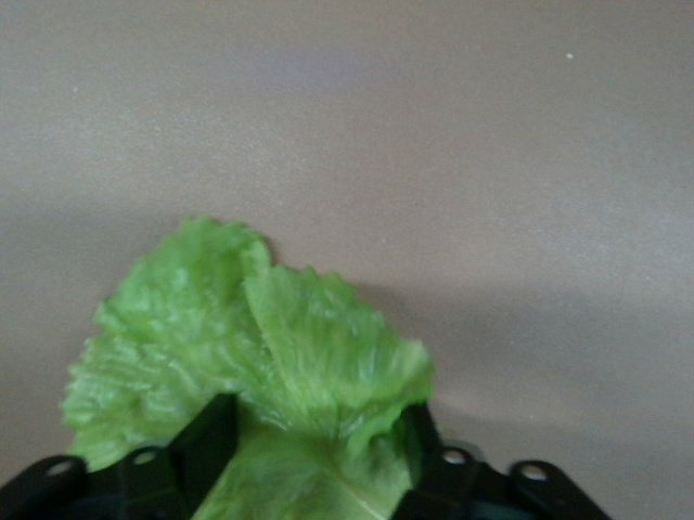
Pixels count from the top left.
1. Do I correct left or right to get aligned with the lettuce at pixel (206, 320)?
Left, no doubt.
